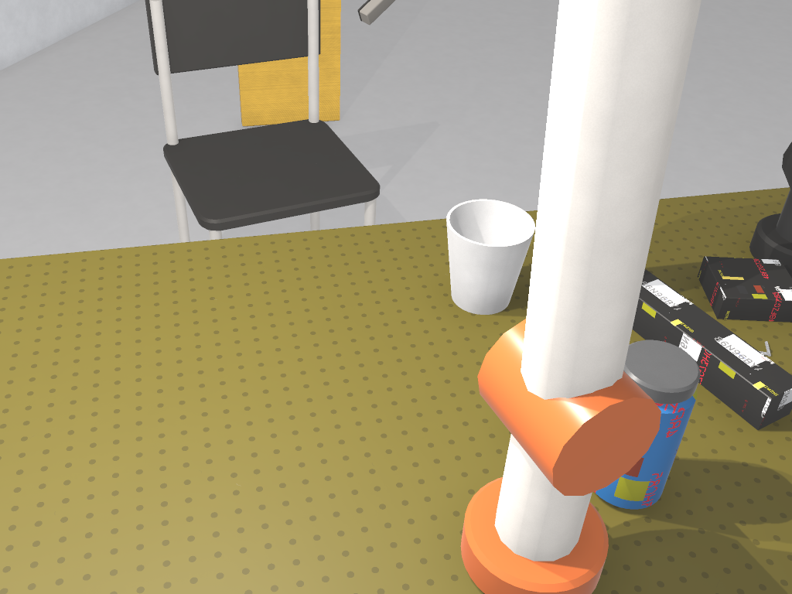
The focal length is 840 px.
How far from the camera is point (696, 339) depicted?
2.572ft

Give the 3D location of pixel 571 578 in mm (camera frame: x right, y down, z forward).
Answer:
(120, 192, 576)

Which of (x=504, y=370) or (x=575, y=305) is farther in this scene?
(x=504, y=370)

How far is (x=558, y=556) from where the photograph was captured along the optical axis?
58.7 centimetres

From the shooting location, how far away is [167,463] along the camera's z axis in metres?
0.685

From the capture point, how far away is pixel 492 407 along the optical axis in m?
0.549

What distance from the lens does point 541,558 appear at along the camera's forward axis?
0.585 meters

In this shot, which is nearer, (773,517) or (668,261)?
(773,517)

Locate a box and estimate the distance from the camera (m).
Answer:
[747, 288], 0.872 m

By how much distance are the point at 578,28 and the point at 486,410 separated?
1.454ft

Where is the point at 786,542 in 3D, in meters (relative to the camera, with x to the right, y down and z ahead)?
(0.301, 0.190, 0.652)

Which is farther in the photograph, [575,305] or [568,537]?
[568,537]

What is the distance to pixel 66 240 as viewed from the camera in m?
2.575

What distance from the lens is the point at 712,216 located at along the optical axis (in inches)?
41.02

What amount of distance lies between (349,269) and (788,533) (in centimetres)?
48.8

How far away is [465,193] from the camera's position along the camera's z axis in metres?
2.921

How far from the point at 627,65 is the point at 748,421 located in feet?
1.620

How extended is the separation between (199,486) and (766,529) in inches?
17.59
